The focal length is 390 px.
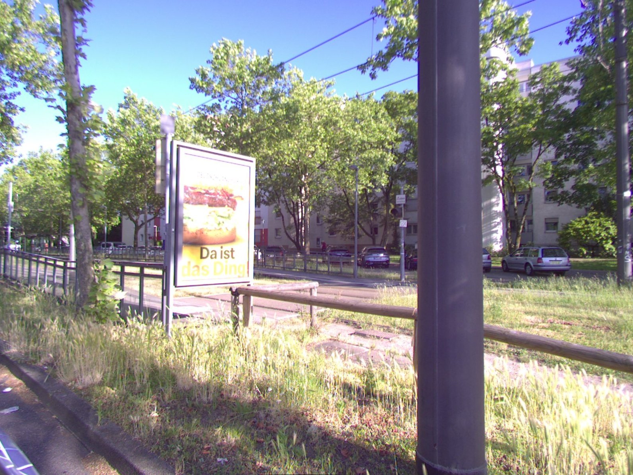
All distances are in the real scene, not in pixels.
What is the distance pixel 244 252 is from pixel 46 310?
4.87 metres

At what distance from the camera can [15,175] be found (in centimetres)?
6660

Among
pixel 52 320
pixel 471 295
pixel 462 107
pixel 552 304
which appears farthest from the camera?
pixel 471 295

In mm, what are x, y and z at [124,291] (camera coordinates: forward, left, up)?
(5374, 2647, -728)

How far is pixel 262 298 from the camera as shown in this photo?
34.3 feet

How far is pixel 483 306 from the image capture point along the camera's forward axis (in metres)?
8.30

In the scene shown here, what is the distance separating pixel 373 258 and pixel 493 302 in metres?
16.7

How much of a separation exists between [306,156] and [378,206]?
2033cm

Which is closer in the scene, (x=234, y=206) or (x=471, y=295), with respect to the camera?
(x=234, y=206)

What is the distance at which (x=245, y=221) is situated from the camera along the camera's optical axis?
6155 millimetres

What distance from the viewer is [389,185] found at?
1466 inches

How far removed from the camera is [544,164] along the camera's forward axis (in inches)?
1247

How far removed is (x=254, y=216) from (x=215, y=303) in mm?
3993

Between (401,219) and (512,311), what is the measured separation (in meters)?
40.1

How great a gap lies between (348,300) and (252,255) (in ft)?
14.3

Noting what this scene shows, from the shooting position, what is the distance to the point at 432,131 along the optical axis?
6.59ft

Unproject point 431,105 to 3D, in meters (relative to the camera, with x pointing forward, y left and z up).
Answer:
(2.05, -0.59, 0.66)

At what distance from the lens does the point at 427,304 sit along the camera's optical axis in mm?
8675

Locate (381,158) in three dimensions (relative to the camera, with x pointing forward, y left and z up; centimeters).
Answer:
(2870, -467, 552)

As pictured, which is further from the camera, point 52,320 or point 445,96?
point 52,320

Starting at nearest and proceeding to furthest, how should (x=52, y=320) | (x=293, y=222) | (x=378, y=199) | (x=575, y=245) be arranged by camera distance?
(x=52, y=320) < (x=575, y=245) < (x=378, y=199) < (x=293, y=222)

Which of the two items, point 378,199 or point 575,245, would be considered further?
point 378,199

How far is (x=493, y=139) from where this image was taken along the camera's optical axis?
2.01m
